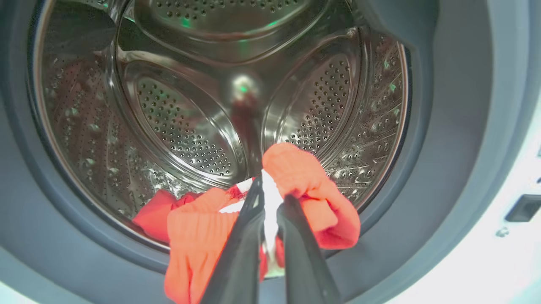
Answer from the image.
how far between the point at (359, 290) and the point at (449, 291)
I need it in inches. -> Approx. 2.7 inches
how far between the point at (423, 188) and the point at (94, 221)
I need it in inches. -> Approx. 10.7 inches
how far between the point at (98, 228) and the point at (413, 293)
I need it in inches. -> Approx. 10.8 inches
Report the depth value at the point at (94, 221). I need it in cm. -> Approx. 18.6 centimeters
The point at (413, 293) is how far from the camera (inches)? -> Approx. 5.8 inches
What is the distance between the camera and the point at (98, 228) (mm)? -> Approx. 186 millimeters
